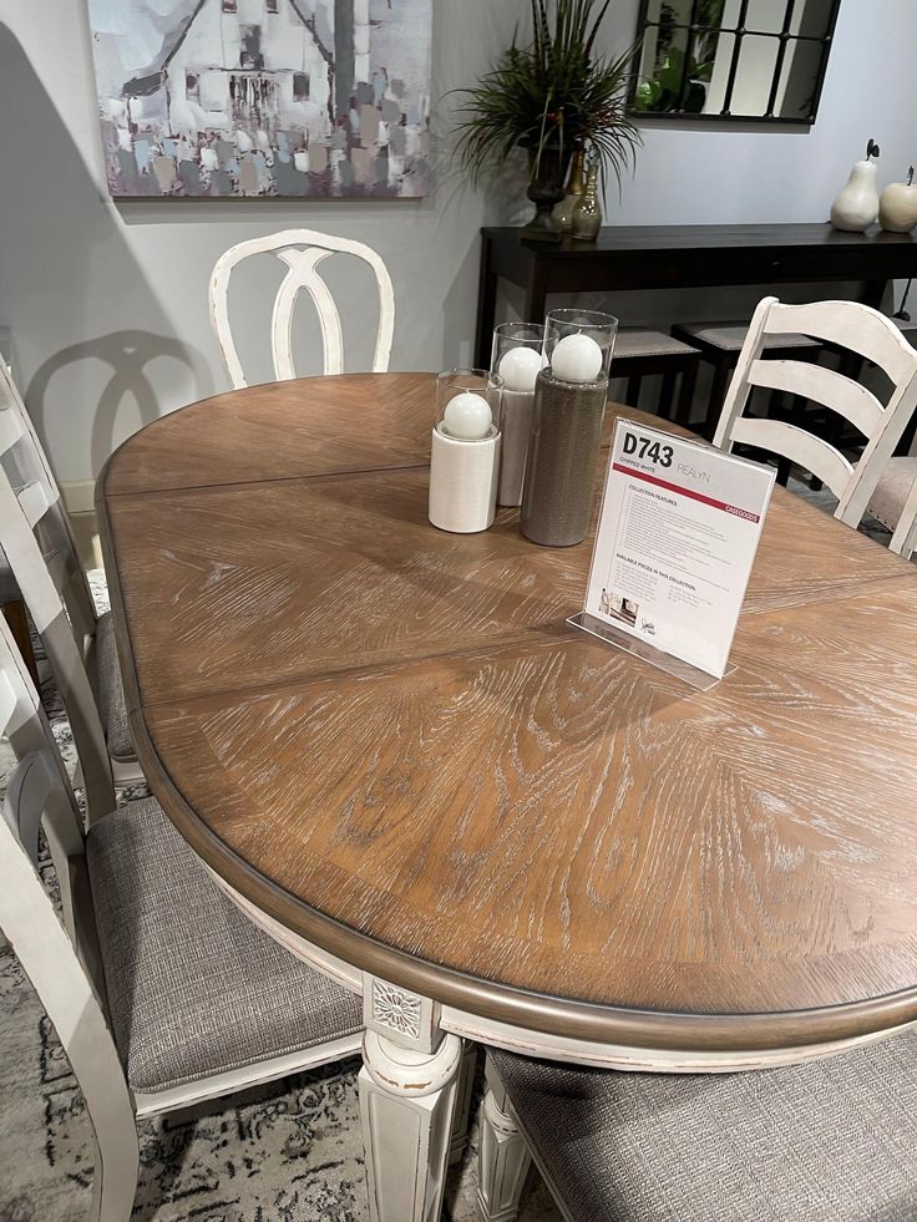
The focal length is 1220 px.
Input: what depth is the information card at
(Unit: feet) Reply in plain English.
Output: 4.7ft or so.
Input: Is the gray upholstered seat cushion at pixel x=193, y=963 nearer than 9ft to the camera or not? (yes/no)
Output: yes
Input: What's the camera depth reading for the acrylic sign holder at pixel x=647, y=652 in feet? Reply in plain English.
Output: 5.0ft, roughly.
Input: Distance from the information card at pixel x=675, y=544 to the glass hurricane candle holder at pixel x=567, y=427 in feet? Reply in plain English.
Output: roughly 0.9ft
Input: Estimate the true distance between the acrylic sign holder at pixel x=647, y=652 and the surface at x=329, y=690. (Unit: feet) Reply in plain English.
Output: Somewhere around 1.3ft.
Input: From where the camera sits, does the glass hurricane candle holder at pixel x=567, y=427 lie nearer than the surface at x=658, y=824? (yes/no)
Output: no
